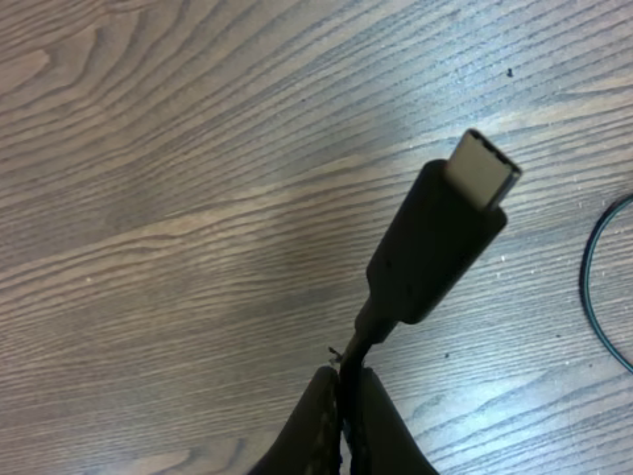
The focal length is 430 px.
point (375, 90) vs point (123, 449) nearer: point (375, 90)
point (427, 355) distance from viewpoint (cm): 27.2
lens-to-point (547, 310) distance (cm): 25.3
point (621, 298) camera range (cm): 24.4
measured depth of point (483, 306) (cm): 26.0
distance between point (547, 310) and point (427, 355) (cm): 8.0
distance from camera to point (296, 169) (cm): 26.4
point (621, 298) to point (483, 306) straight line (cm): 8.3
